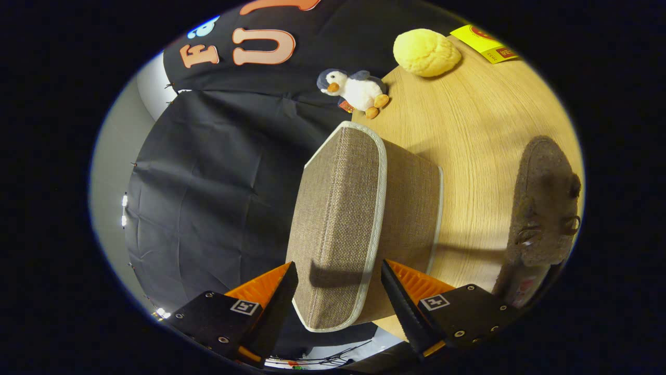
<question>I'm trying to tell which is farther from the camera, the penguin seen at x=353, y=90 or the box seen at x=359, y=218.</question>
<answer>the penguin</answer>
<question>Would you say pixel x=351, y=250 lies more than 0.22 metres from where the camera is?</question>
<answer>nope</answer>
<question>I'm trying to figure out how much farther back pixel x=283, y=158 is than pixel x=396, y=88. Any idea (metres)?</question>
<answer>0.482 metres</answer>
<question>Depth reading at pixel x=200, y=176 (metres)?</question>
<answer>0.698 metres</answer>
<question>Depth-wise, pixel x=340, y=225 or pixel x=464, y=139: which comes first?</question>
<answer>pixel x=340, y=225</answer>
<question>How far would I have to move to get from the penguin seen at x=353, y=90 to the box seen at x=359, y=218 in a straight line (metres)?</question>
<answer>0.445 metres</answer>
